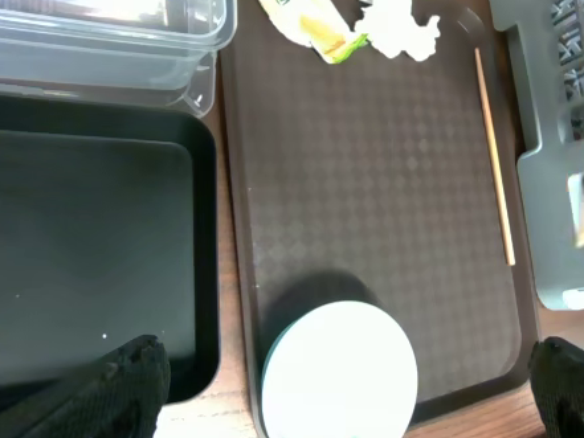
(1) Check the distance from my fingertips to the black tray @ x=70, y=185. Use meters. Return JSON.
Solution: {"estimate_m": 0.266}
